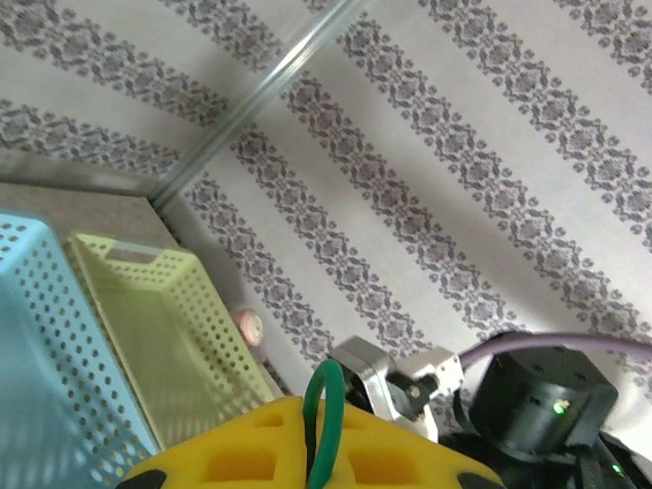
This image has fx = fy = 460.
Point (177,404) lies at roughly 0.546 metres from the camera.
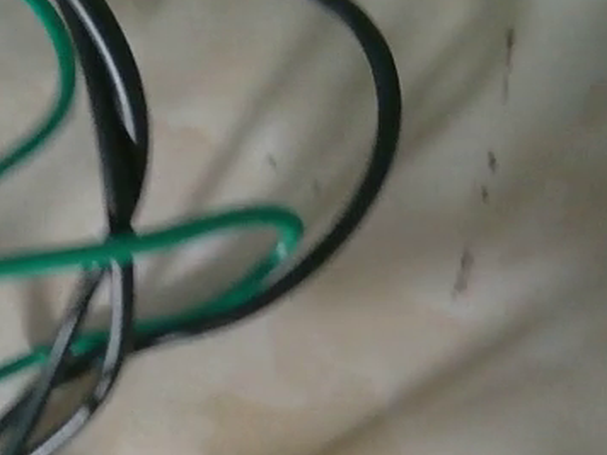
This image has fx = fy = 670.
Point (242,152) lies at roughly 0.106 metres from the camera.
